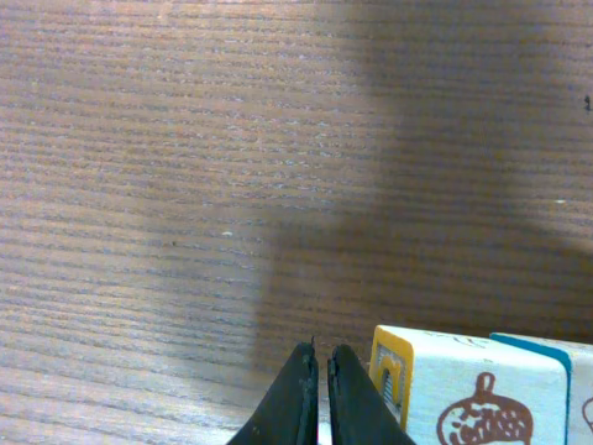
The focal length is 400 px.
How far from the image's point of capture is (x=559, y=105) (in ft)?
0.388

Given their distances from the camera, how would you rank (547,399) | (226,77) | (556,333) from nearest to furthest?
(547,399)
(556,333)
(226,77)

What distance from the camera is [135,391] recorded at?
127mm

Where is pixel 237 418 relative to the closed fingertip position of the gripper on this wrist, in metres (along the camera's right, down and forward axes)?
(-0.024, 0.025, 0.027)

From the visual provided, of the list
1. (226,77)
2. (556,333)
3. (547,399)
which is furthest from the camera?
(226,77)

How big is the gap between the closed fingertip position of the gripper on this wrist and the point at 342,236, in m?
0.042

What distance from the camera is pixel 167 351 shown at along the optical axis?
0.417 ft

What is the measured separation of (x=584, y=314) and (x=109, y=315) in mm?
145

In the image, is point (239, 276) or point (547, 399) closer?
point (547, 399)

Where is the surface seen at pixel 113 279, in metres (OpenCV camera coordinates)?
(-0.058, 0.018, 0.132)

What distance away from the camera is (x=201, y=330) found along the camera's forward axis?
0.415 ft

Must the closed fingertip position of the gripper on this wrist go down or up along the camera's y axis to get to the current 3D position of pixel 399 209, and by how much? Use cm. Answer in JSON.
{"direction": "up", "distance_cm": 3.8}

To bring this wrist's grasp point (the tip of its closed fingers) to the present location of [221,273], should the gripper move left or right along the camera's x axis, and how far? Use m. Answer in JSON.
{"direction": "left", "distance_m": 0.029}

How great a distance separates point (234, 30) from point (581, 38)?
0.112 metres

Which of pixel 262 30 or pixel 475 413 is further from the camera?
pixel 262 30

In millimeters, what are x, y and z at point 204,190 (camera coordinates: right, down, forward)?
(-29, -10, 131)

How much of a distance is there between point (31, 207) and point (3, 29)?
64 mm

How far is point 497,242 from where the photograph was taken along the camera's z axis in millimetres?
117

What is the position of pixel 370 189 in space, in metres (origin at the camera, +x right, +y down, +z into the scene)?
(0.023, -0.010, 0.124)

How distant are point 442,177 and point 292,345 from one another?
0.227 ft

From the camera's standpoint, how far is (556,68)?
0.119 m

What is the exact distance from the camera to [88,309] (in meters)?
0.132

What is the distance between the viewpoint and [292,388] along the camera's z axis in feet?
0.231

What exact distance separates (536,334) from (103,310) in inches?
5.25

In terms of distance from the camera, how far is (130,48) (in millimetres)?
139
